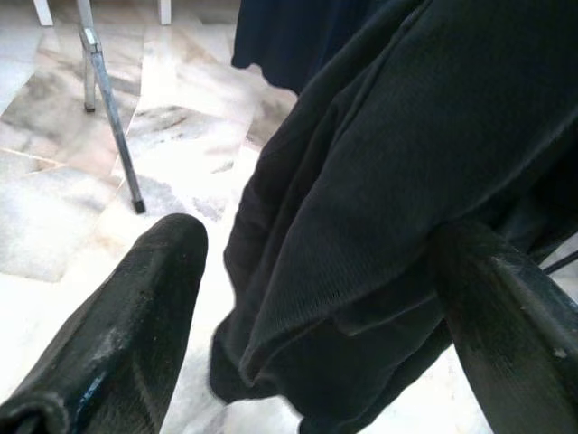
Estimate the distance from the camera to pixel column 451, row 117. Answer: about 8.6 centimetres
Tell me the distance from the camera to pixel column 159, row 253. Answer: about 7.4 centimetres
Report the depth value at pixel column 457, row 193. Answer: about 9.1 centimetres
Which one's further back, pixel column 163, row 339 or pixel column 15, row 91? Answer: pixel column 15, row 91
